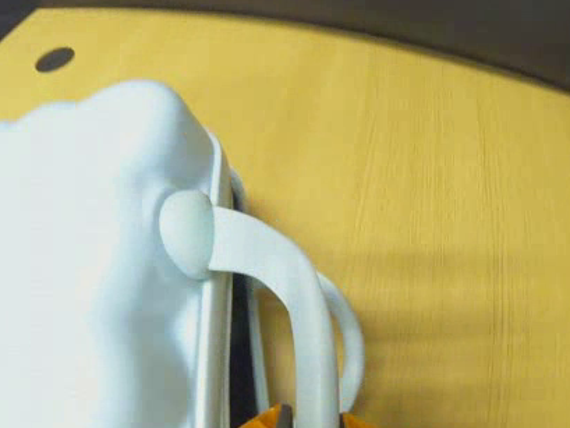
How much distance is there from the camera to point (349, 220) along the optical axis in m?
0.381

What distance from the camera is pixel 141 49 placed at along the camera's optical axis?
50.6cm

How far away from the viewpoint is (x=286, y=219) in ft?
1.240

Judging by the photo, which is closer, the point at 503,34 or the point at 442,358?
the point at 442,358

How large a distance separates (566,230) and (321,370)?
37.2 centimetres

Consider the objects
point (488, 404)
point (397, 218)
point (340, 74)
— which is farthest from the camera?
point (340, 74)

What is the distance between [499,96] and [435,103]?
97 millimetres

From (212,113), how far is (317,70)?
0.450ft

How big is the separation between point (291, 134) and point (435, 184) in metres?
0.150

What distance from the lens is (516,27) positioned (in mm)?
435

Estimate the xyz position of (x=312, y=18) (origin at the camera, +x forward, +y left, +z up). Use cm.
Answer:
(50.8, -3.0, 27.7)

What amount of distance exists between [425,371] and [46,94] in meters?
0.522

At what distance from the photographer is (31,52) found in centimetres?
51.4

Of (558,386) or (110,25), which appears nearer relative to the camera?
(558,386)

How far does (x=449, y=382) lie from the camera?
306 mm

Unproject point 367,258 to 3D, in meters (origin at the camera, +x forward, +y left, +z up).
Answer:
(0.362, -0.068, -0.042)

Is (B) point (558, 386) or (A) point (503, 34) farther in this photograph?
(A) point (503, 34)

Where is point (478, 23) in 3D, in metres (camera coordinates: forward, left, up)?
(0.447, -0.221, 0.261)

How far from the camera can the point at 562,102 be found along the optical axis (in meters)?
0.493

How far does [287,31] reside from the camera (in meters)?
0.529

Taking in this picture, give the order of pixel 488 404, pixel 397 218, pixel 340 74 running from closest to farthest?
pixel 488 404, pixel 397 218, pixel 340 74

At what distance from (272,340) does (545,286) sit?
255mm

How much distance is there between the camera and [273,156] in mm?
417
